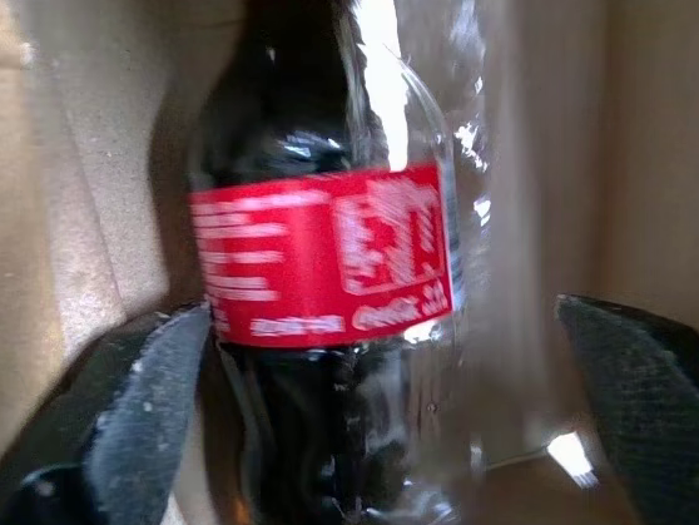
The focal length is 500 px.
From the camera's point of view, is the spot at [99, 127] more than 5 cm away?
Yes
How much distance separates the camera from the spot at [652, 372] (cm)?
7.7 cm
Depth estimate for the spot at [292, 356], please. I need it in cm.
8.6 cm
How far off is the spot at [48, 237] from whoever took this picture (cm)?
8.4 cm
